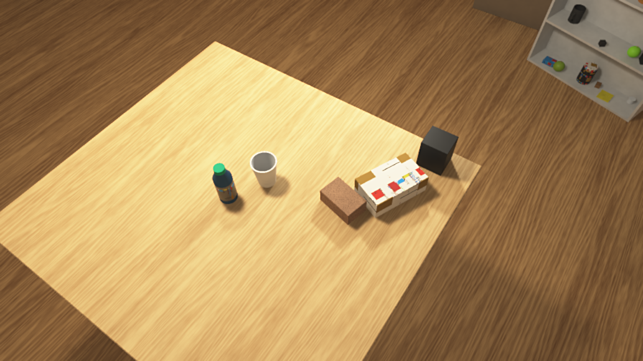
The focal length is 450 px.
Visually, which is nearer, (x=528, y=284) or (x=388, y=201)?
(x=388, y=201)

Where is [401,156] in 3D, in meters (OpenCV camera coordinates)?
(0.213, -0.064, 1.212)

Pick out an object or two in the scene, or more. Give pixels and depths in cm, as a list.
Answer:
- box (436, 150): 118.0 cm
- bottle (224, 184): 113.6 cm
- cup (263, 165): 123.4 cm

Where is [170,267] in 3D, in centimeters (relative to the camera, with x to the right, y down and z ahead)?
(-36.8, 21.2, 110.7)

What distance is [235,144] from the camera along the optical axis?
1.328 m

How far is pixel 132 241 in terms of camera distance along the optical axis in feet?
3.773

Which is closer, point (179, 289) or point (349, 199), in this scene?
point (179, 289)

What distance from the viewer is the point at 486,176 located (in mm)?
2351

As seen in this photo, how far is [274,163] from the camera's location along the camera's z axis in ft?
3.971

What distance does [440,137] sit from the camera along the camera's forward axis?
3.936ft

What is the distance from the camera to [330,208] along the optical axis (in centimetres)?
119.0

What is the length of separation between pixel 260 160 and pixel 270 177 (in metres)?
0.059

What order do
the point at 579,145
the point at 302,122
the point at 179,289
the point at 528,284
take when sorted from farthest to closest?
1. the point at 579,145
2. the point at 528,284
3. the point at 302,122
4. the point at 179,289

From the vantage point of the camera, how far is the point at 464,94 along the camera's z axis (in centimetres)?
269.8

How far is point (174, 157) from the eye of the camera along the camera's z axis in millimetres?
1305

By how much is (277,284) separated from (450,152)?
561 mm

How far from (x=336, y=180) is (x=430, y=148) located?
261 mm

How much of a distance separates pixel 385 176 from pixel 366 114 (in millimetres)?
283
